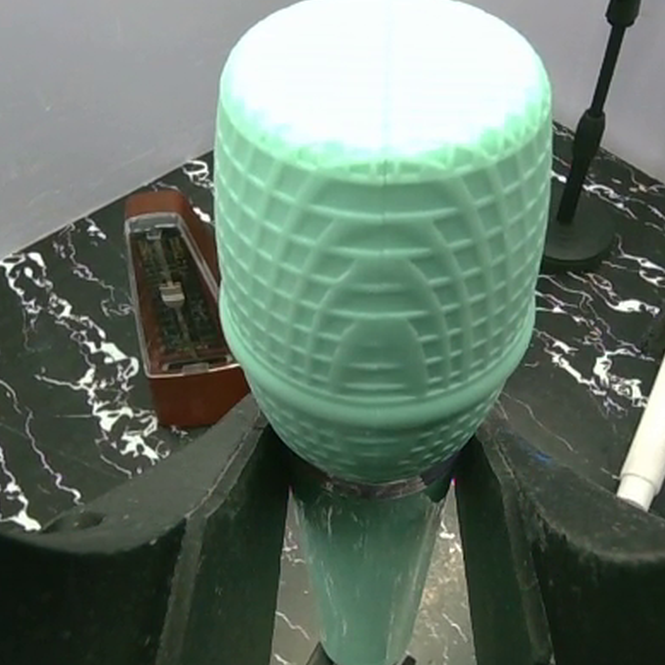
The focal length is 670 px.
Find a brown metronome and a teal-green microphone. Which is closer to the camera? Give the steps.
Brown metronome: at (195, 378), depth ≈ 52.7 cm
Teal-green microphone: at (385, 113), depth ≈ 6.9 cm
Depths: 6.9 < 52.7
Closer to the camera: teal-green microphone
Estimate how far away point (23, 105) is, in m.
0.614
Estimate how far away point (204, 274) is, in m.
0.475
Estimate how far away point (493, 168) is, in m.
0.071
